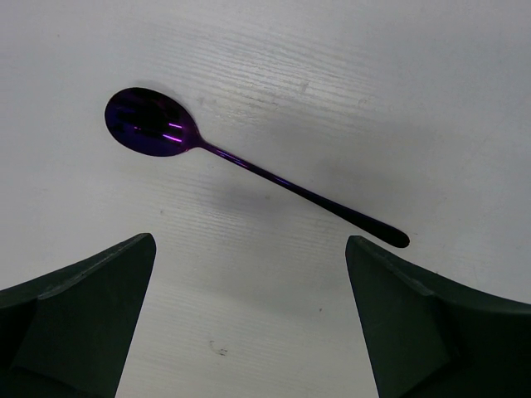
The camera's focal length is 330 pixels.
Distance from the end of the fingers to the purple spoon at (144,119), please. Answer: approx 98 mm
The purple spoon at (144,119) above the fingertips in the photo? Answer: yes
